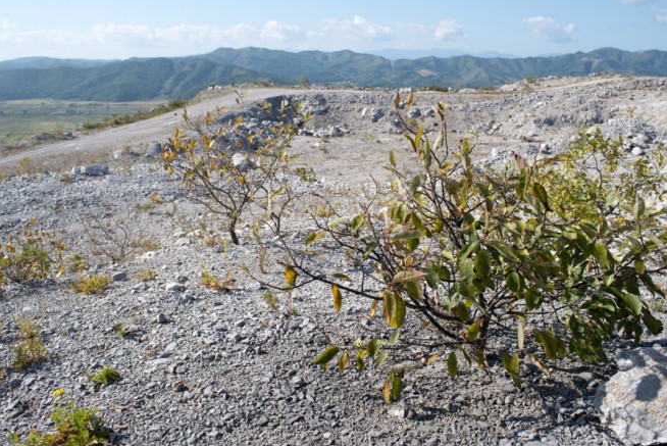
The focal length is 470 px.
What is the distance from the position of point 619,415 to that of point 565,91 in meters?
27.1

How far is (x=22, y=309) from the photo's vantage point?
17.0ft

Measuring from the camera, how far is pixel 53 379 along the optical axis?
3.71 m

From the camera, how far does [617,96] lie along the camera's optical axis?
2321cm

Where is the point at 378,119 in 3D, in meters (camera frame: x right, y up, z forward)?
(2.40, 5.42, 24.69)

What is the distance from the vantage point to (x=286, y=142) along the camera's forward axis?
23.4 ft

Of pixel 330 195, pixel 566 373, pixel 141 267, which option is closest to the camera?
pixel 566 373

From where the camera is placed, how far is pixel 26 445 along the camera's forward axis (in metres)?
2.88

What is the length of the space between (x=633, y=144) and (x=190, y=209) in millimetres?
12644

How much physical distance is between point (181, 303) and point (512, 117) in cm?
2218

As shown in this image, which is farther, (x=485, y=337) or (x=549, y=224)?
(x=485, y=337)

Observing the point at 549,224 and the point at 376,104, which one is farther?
the point at 376,104

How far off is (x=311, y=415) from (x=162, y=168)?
13570mm

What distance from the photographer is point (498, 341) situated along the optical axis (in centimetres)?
365

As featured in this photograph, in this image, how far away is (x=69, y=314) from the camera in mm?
4875

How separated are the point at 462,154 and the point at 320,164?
1506cm

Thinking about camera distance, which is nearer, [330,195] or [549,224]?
[549,224]

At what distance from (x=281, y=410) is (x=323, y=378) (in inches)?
15.4

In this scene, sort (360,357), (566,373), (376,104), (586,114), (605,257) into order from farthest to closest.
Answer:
(376,104), (586,114), (566,373), (360,357), (605,257)

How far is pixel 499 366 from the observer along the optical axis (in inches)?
131

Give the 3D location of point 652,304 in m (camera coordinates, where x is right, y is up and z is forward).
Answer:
(2.74, -0.70, 4.00)

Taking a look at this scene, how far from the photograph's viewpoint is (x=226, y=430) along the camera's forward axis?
300 cm

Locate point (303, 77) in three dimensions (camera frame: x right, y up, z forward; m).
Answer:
(-2.20, 10.77, 34.75)
